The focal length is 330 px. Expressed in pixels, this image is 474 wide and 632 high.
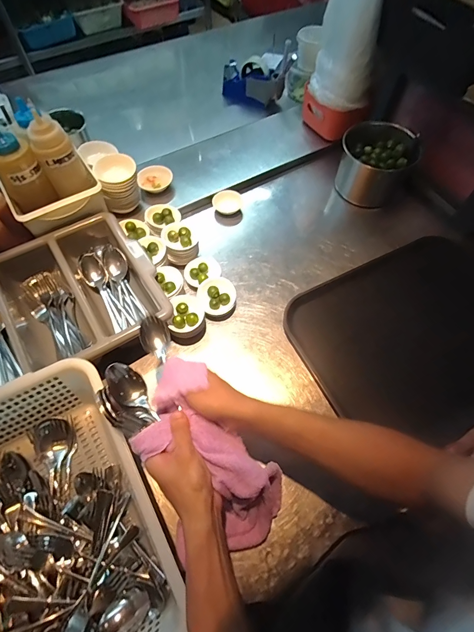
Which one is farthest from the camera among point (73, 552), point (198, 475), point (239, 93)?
point (239, 93)

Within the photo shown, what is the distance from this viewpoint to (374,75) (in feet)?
2.57

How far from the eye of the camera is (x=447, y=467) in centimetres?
35.3

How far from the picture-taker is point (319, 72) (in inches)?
32.44

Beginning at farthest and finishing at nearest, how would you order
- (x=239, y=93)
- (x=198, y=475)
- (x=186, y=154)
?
(x=239, y=93) > (x=186, y=154) > (x=198, y=475)

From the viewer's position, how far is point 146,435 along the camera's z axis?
0.42 metres

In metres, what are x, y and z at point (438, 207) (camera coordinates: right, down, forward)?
(0.473, -0.255, 0.784)

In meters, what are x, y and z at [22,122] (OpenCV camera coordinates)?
(-0.381, -0.343, 0.594)

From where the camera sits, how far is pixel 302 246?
30.30 inches

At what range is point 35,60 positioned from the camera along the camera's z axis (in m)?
1.77

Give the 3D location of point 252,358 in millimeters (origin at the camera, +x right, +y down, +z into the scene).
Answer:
(29, 83, 647)

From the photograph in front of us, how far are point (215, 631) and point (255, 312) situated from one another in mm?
476

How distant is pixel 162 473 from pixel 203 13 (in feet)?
8.59

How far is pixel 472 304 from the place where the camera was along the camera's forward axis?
689 millimetres

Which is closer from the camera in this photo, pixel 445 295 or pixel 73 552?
pixel 73 552

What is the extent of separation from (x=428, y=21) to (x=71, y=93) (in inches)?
81.10

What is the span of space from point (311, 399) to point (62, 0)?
2.31 meters

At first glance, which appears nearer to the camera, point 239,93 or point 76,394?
point 76,394

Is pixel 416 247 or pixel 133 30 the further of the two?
pixel 133 30

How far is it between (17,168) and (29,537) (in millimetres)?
586

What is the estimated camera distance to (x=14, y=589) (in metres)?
0.44

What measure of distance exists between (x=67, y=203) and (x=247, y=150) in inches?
19.61

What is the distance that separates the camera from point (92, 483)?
1.672 ft
